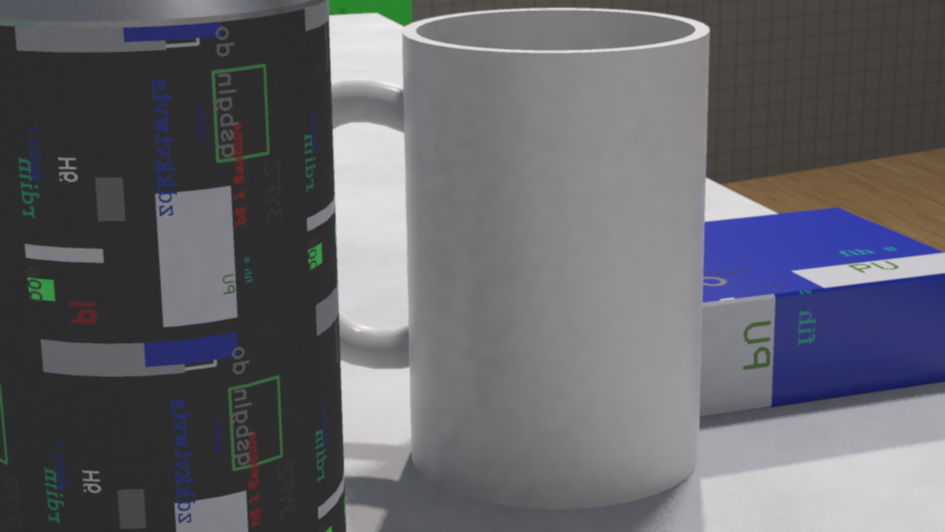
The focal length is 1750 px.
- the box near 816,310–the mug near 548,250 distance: 10 centimeters
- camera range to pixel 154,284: 28 centimeters
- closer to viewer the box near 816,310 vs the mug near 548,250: The mug
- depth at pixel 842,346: 44 centimeters
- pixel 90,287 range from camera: 28 centimeters
